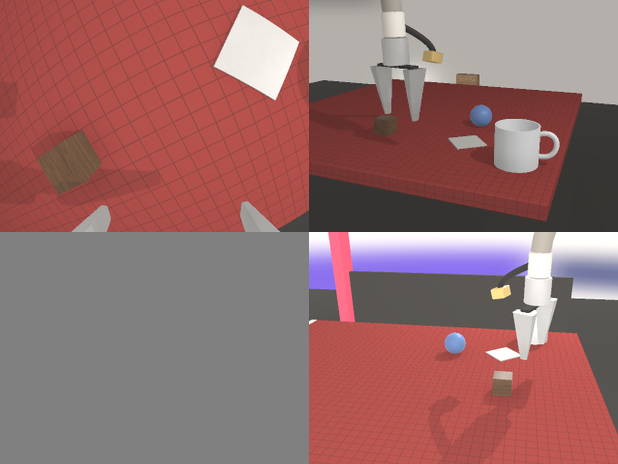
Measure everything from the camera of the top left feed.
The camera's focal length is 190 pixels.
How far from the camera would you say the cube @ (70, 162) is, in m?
0.153 metres, roughly.
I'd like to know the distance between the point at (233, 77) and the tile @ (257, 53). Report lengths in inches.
Straight line: 1.4 inches.
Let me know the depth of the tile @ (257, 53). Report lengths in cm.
About 15.7 centimetres from the camera.
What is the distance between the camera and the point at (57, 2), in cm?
I'd estimate 17.1 centimetres.
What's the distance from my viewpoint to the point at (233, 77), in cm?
Roughly 16.6 centimetres.
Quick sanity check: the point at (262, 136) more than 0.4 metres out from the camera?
nope
